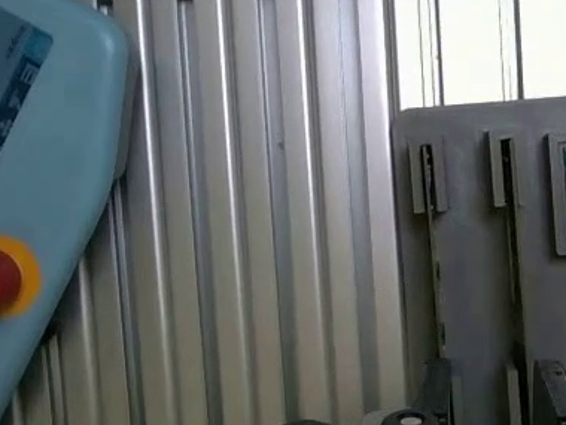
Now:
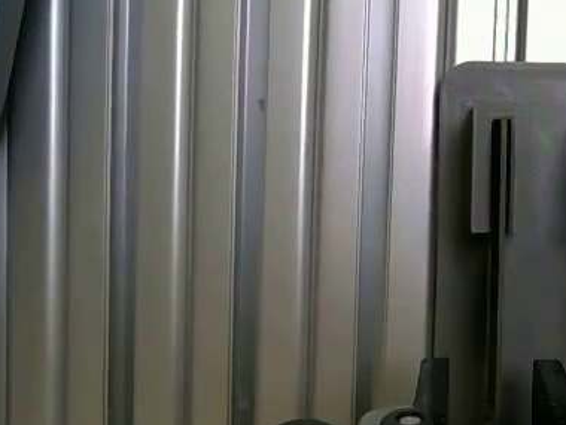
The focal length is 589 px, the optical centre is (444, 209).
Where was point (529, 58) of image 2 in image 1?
[445, 101]
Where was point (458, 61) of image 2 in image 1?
[401, 108]
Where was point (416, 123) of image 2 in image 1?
[379, 149]
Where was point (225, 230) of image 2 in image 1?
[266, 229]
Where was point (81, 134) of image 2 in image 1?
[169, 177]
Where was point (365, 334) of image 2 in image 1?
[360, 286]
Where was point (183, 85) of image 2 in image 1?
[231, 140]
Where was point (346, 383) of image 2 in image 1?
[351, 319]
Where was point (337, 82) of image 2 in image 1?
[327, 129]
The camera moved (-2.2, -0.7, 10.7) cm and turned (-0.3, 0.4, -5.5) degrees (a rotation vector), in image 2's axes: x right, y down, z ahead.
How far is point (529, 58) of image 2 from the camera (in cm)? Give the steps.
Same point in image 1: (445, 101)
Lens distortion: small
Without the rotation = (445, 101) rotated by (0.3, -0.4, 5.5) degrees = (451, 98)
Disparity in x = 451 - 529 = -78 px
Pixels from centre = 451 - 444 = 7 px
Depth = (focal length * move right - pixels from centre * move ahead) / disparity = (589 * (-2.2) - 7 * 10.7) / (-78) = (-1295.8 - 74.9) / (-78) = -1370.7 / (-78) = 17.6 cm
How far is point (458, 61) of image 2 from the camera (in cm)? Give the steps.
Same point in image 1: (401, 108)
Lens distortion: small
Without the rotation = (401, 108) rotated by (0.3, -0.4, 5.5) degrees = (407, 101)
Disparity in x = 407 - 458 = -51 px
Pixels from centre = 407 - 444 = -37 px
Depth = (focal length * move right - pixels from centre * move ahead) / disparity = (589 * (-2.2) - (-37) * 10.7) / (-51) = (-1295.8 - (-395.9)) / (-51) = -899.9 / (-51) = 17.6 cm
